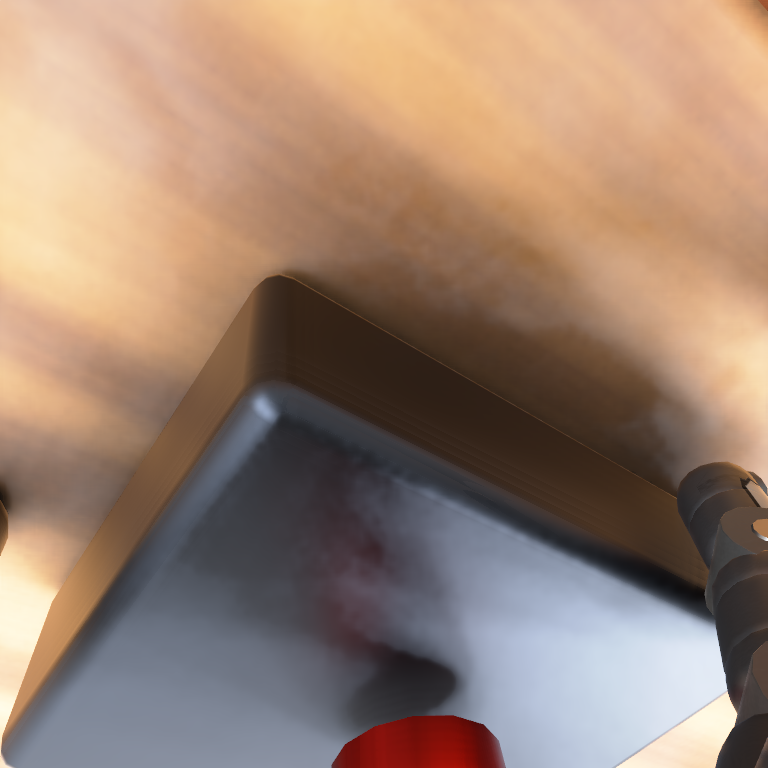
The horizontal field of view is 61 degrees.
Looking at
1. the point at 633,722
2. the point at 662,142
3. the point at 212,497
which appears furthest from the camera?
the point at 633,722

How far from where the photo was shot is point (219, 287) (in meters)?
0.115

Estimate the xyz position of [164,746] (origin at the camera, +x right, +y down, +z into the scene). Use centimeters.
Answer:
(-4.0, 6.6, 12.0)

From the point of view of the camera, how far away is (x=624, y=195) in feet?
0.373

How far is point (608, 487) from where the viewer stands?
0.128 metres

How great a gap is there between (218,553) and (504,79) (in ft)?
0.273

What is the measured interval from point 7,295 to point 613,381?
11.5 centimetres

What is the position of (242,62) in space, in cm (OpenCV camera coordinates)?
(-2.1, -4.7, 9.6)

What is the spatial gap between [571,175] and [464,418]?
4.5 centimetres

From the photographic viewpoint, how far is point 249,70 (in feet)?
0.317

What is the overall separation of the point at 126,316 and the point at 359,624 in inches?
2.61

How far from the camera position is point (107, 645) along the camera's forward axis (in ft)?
0.338

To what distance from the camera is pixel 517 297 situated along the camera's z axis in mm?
122

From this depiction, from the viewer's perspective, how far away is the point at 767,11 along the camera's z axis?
0.101m

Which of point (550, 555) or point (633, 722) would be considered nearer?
point (550, 555)

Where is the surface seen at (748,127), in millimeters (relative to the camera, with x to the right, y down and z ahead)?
(61, -43, 110)

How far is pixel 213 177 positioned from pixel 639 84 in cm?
6.9

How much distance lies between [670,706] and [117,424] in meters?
0.124

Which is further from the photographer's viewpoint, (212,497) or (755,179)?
(755,179)

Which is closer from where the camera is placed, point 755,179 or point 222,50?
point 222,50

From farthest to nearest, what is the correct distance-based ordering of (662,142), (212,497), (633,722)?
(633,722), (662,142), (212,497)

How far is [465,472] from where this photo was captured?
0.314 ft

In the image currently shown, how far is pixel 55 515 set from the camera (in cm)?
13.9
